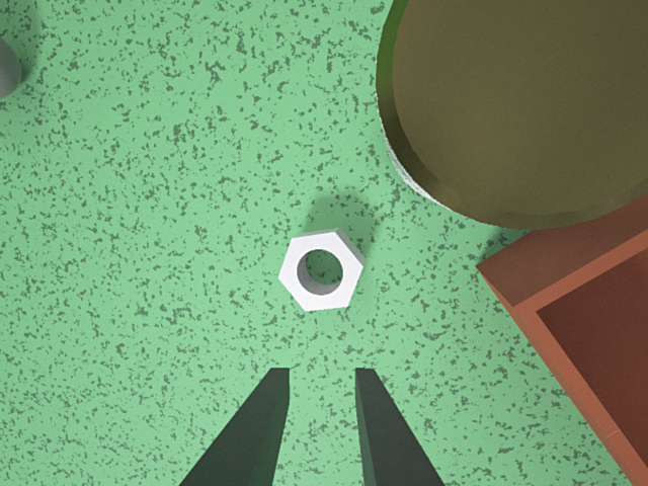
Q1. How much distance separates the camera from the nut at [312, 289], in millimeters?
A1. 201 mm

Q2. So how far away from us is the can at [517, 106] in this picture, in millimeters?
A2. 84 mm

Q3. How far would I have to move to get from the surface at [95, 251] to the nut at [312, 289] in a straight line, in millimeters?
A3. 143 mm

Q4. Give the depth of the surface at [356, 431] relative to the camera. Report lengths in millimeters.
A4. 225 mm

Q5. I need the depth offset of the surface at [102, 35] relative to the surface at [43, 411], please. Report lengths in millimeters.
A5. -52 mm

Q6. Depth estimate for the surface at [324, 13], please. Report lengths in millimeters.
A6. 191 mm

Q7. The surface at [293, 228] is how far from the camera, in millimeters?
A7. 212 mm

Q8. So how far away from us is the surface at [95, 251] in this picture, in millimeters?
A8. 238 mm

